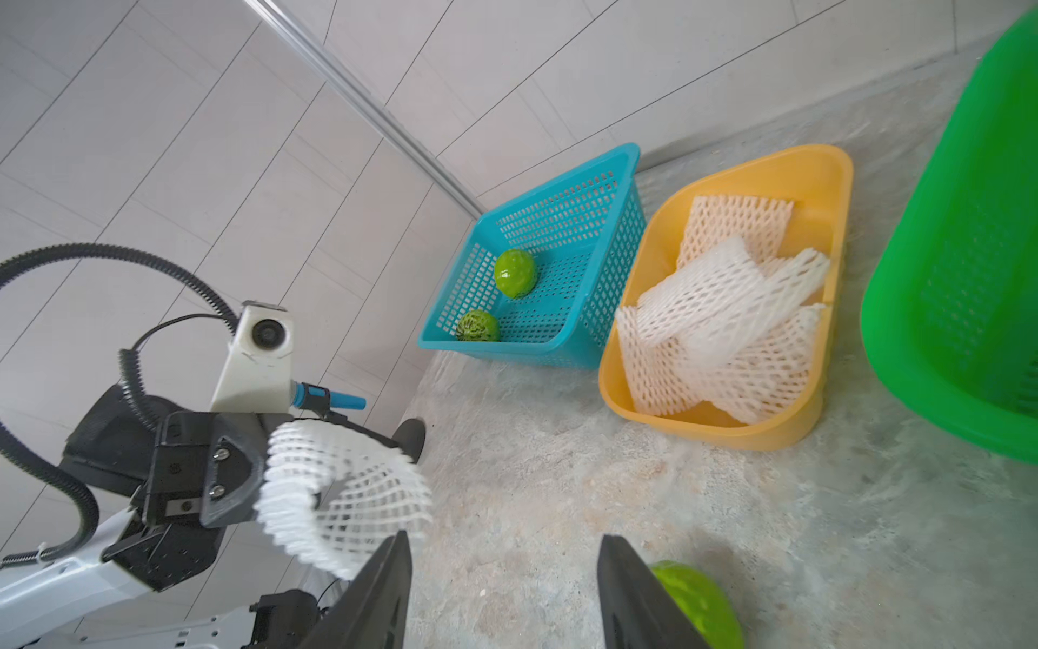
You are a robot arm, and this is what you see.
the fruit at (517, 266)_width - 7.0 cm
